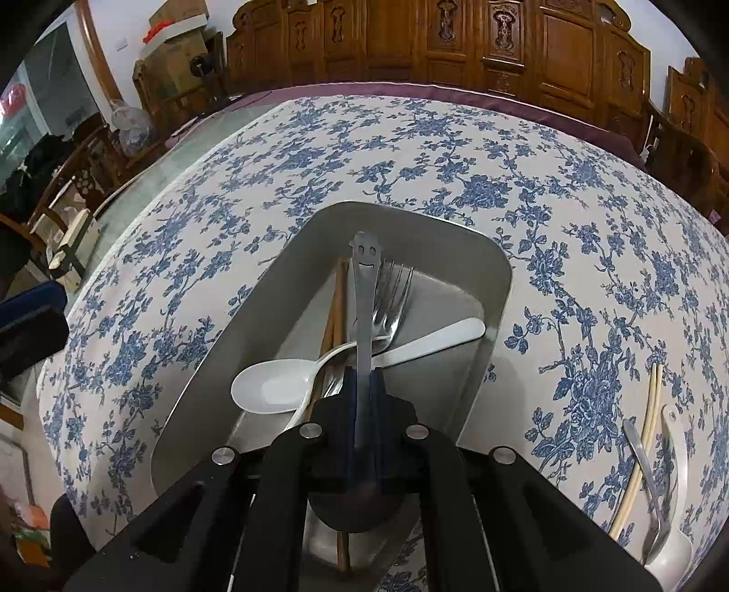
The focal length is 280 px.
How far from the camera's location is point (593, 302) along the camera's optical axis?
164mm

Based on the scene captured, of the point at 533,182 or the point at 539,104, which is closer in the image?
the point at 533,182

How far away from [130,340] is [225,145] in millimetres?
398

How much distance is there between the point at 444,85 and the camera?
30.88 inches

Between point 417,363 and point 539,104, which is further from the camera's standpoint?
point 539,104

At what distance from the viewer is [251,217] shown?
266mm

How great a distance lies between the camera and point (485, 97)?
0.681m

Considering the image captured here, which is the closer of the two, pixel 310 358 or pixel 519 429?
pixel 519 429

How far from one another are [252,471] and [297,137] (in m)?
0.438

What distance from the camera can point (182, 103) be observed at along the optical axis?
1.001 m

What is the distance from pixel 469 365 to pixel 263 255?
186 millimetres

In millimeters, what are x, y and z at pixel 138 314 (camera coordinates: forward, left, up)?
(224, 234, -7)

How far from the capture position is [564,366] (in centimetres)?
14.6

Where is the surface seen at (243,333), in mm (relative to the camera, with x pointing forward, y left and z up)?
(145, 65, -14)

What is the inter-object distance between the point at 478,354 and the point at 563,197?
0.719 feet

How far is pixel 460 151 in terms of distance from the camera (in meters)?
0.286

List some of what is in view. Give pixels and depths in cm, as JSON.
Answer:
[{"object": "metal tray", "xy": [496, 291], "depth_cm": 14.7}, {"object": "fork", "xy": [391, 300], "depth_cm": 18.0}, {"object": "table", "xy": [273, 150], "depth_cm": 35.4}, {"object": "metal spoon", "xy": [364, 291], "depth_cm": 13.7}]

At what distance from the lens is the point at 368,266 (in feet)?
0.469
